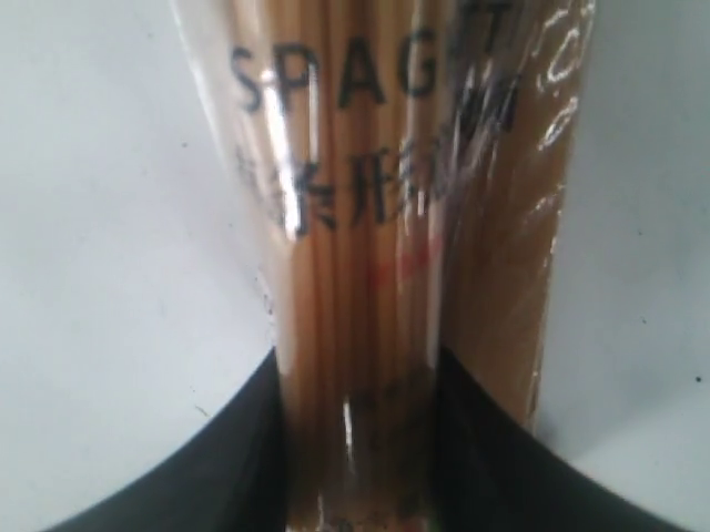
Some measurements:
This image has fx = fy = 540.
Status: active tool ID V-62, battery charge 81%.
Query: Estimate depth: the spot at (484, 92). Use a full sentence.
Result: Seen from the camera, the spot at (484, 92) lies at a depth of 108 millimetres.
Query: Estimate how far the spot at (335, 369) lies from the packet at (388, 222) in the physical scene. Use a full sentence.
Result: The Euclidean distance from the packet at (388, 222) to the spot at (335, 369) measures 26 millimetres.
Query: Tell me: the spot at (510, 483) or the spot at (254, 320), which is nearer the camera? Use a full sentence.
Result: In the depth comparison of the spot at (510, 483) and the spot at (254, 320), the closer one is the spot at (510, 483).
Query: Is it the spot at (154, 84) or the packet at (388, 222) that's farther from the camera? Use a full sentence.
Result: In terms of distance to the camera, between the spot at (154, 84) and the packet at (388, 222) the larger belongs to the spot at (154, 84).
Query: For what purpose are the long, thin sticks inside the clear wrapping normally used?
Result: They are normally boiled in water and eaten as a meal.
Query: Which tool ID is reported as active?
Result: The active tool ID is V-62.
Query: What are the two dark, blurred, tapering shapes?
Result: The gripper's fingers
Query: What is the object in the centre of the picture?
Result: It is a transparent packet of dry spaghetti.
